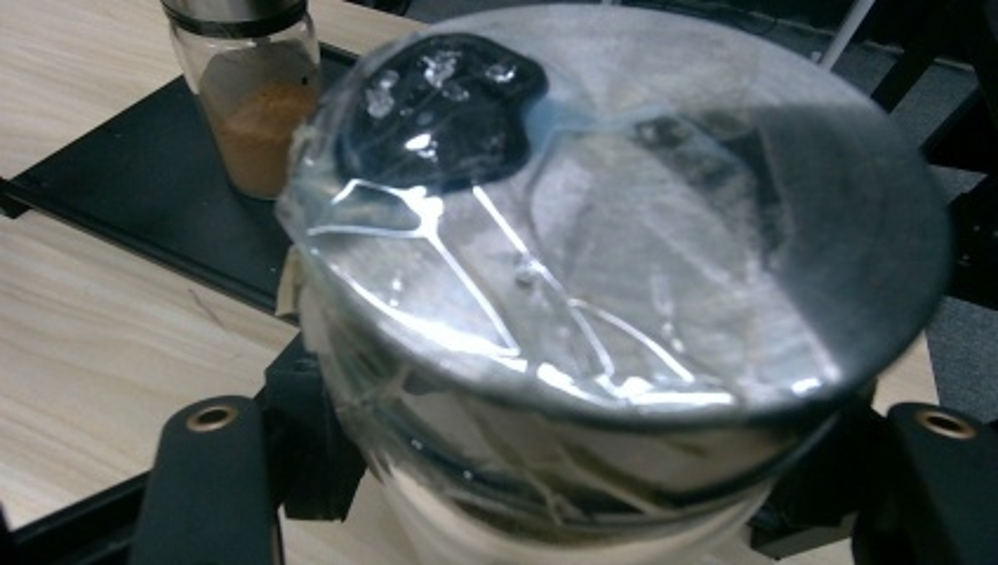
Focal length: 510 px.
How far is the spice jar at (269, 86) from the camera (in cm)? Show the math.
Real size ~ 5.6 cm
Edge pixels: (200, 104), (319, 74)
Size in pixels = sqrt((319 - 200)**2 + (104 - 74)**2) = 123 px
Depth = focal length * real size / size in pixels = 510 * 5.6 / 123 = 23.2 cm
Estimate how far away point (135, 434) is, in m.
0.204
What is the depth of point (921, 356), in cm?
27.4
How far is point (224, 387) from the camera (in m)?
0.221
